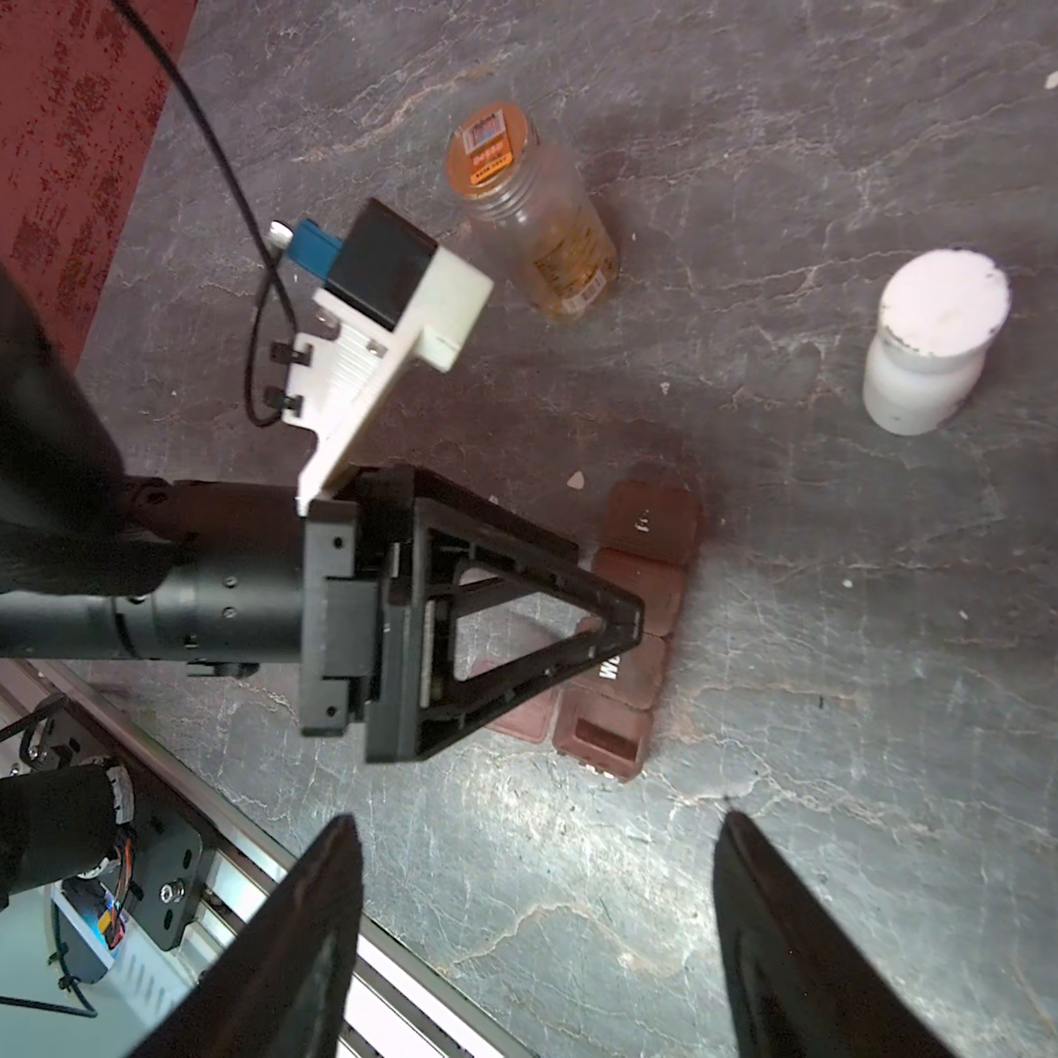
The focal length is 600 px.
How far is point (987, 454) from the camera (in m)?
0.223
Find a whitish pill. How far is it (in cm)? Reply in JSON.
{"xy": [577, 479], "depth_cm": 29.8}
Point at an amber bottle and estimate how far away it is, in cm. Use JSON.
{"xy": [535, 210], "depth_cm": 24.2}
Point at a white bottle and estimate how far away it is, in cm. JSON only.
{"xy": [929, 349], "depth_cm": 17.3}
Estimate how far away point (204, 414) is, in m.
0.442
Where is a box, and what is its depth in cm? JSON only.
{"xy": [650, 527], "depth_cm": 25.2}
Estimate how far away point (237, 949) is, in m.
0.068
